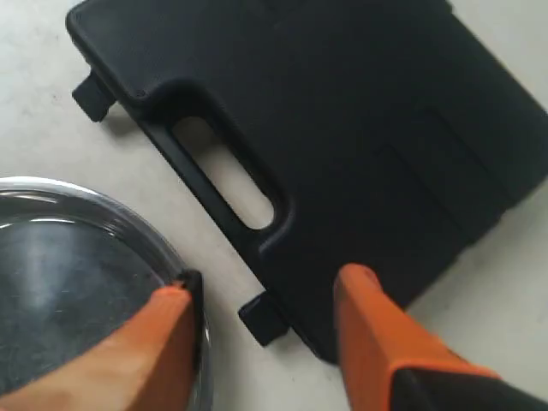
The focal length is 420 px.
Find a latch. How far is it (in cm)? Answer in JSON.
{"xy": [265, 318], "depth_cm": 26.1}
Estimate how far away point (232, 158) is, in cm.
31.1
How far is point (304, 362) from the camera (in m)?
0.290
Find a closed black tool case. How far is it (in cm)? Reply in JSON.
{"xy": [359, 128], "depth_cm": 25.9}
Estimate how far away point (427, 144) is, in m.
0.260
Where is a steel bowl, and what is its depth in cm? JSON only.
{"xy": [78, 291], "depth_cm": 28.4}
